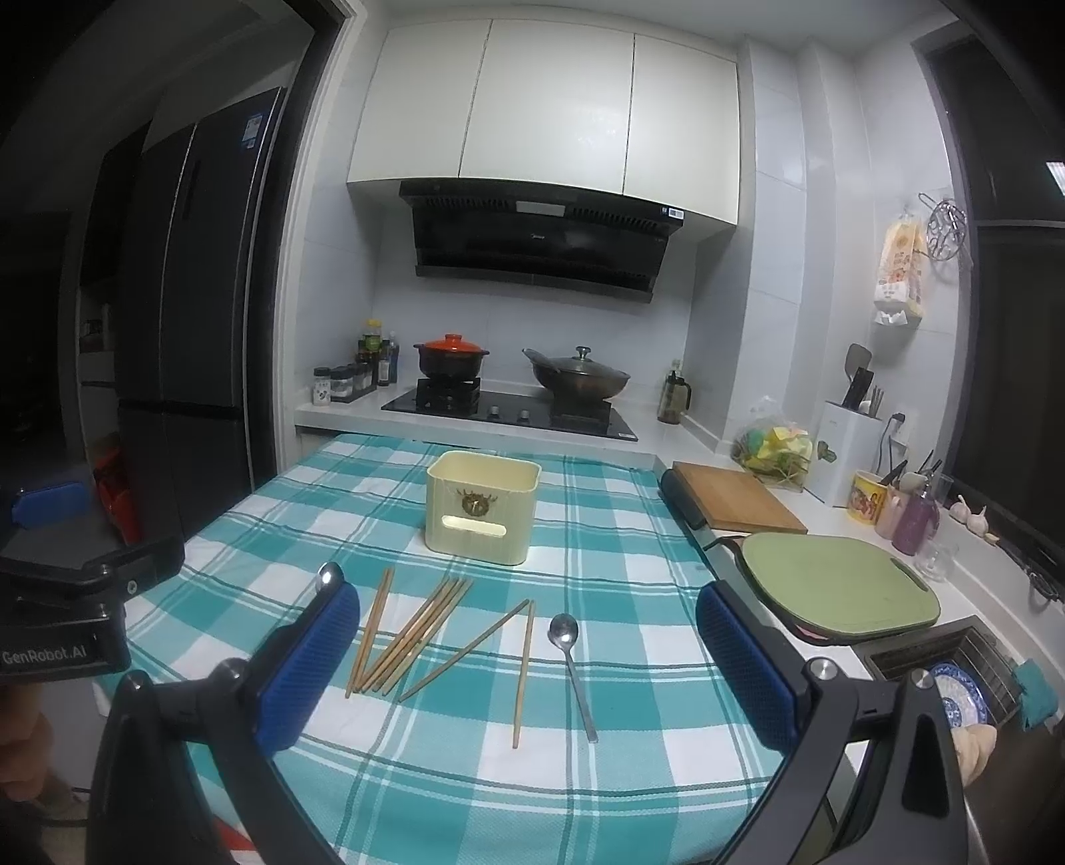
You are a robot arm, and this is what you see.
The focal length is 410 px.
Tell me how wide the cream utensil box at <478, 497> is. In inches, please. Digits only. 6.2
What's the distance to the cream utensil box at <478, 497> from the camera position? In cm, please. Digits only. 56.6
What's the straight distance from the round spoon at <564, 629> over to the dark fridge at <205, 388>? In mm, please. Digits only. 1249
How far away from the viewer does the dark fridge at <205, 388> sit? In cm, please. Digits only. 98.1
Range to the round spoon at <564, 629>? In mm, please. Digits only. 455
